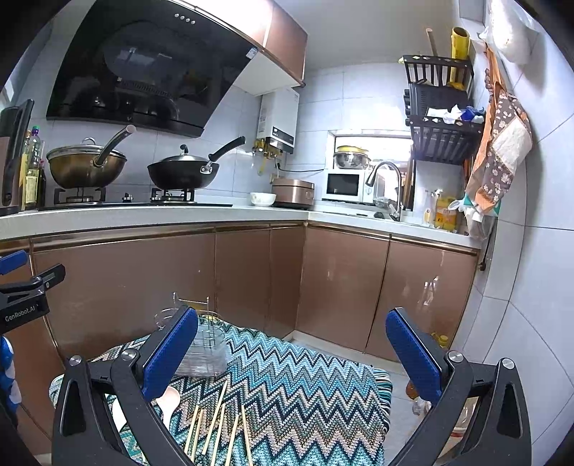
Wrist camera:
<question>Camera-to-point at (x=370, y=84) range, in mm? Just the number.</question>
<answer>1393</answer>
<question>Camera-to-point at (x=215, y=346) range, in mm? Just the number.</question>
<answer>386</answer>
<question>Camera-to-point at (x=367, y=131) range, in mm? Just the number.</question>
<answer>1486</answer>
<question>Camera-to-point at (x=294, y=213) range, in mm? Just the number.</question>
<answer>1059</answer>
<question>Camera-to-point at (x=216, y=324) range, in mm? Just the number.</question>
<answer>606</answer>
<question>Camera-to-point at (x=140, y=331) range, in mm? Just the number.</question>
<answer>477</answer>
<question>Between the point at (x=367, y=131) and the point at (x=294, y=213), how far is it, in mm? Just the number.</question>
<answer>1021</answer>
